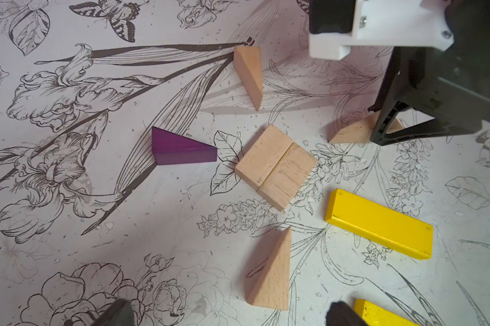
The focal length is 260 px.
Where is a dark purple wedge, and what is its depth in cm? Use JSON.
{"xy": [180, 147], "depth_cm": 23.4}
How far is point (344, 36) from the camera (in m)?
0.191
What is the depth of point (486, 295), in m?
0.234
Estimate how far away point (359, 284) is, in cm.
23.0
